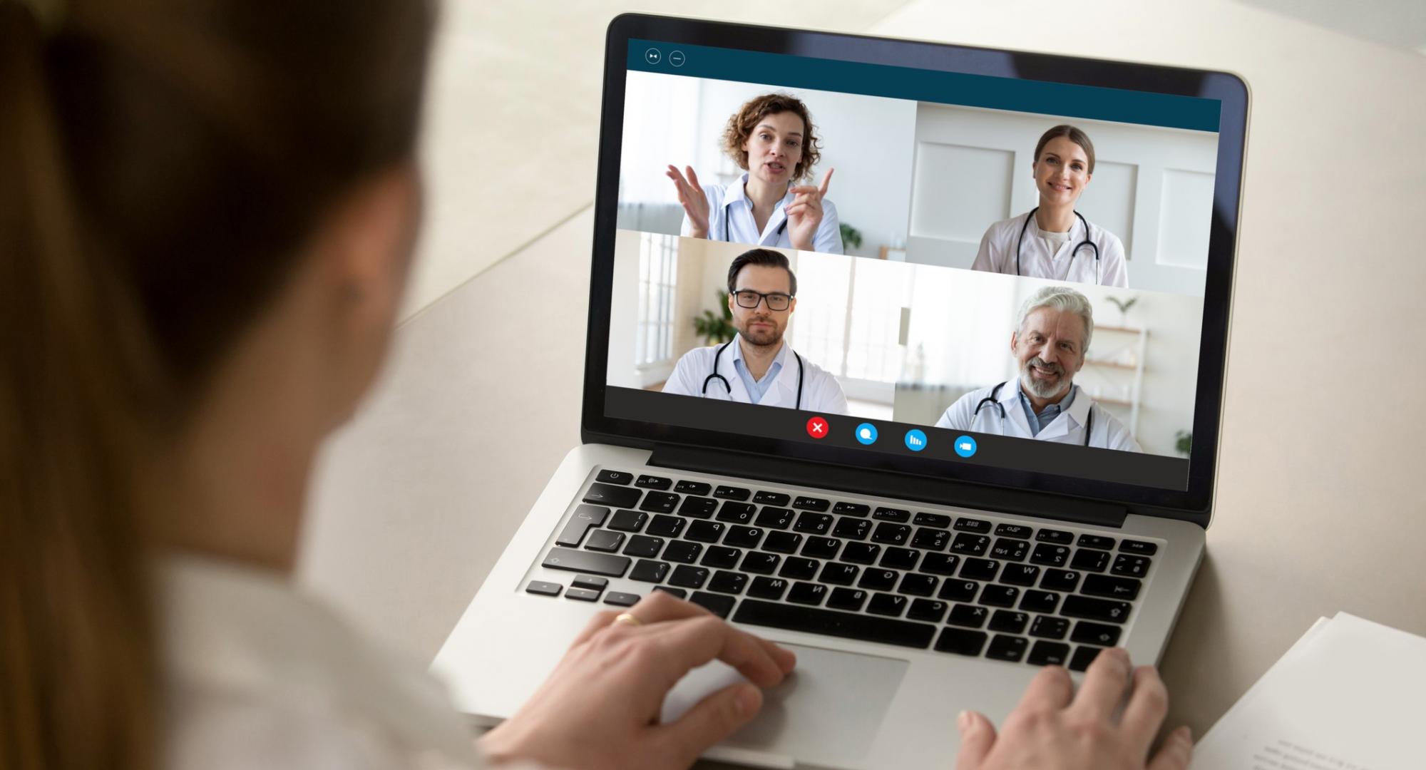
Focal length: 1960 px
Can you estimate how long the laptop hinge is, in centimetres? Number only.

23

Please estimate the real-world length of the black keyboard, taking its longest visible dimension. In centimetres, please. Number only.

26

Check the length of the laptop screen. In centimetres, please. Number only.

29

